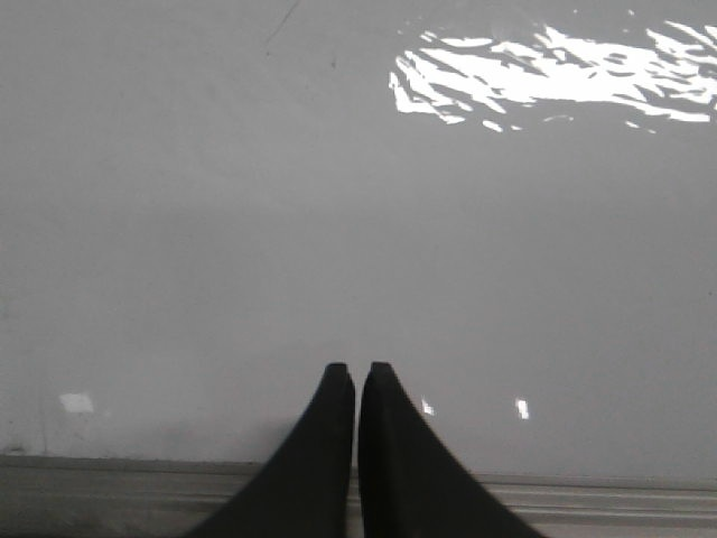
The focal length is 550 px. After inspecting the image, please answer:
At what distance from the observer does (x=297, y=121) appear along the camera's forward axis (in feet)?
0.54

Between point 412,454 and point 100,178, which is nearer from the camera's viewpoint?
point 412,454

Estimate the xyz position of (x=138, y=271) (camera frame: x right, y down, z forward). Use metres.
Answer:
(-0.063, 0.007, 0.159)

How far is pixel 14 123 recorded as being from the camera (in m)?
0.17

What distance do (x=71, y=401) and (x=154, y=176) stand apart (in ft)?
0.22

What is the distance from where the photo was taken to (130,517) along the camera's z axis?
5.52 inches

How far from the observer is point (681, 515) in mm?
145

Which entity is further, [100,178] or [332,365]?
[100,178]

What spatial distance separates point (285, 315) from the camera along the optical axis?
0.16 meters

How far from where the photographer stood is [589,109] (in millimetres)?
161

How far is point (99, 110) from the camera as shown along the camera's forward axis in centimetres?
16.5

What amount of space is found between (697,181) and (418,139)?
0.08 meters

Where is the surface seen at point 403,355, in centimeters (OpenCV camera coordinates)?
(1.2, 3.0, 15.4)

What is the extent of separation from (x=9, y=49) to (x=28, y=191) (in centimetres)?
4.5

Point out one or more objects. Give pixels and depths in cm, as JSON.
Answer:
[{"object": "board", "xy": [225, 224], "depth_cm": 16.0}]

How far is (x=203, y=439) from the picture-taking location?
15.2 cm

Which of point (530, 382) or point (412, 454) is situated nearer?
point (412, 454)

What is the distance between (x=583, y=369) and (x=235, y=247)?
10.2cm
